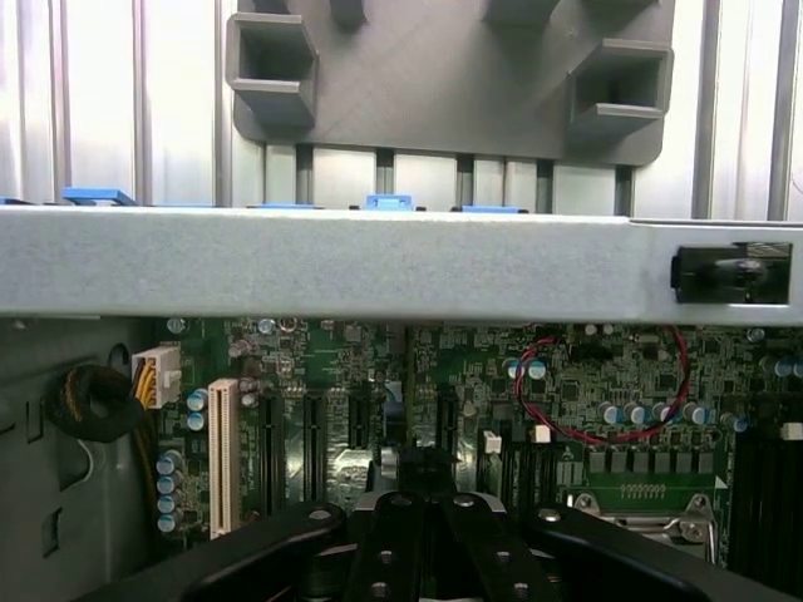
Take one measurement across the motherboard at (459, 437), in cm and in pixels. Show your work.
Real span: about 27.6 cm
Edges: (158, 428), (736, 446)
Span in the image = sqrt((736 - 158)^2 + (446 - 428)^2) = 578 px
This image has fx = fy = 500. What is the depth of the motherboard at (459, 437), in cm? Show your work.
Distance = focal length * real span / span in the image = 500 * 27.6 / 578 = 23.9 cm
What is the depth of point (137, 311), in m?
0.077
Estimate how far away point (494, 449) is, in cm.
21.5
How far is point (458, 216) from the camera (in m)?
0.078
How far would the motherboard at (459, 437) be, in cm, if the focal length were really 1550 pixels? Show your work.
Distance = focal length * real span / span in the image = 1550 * 27.6 / 578 = 74.0 cm
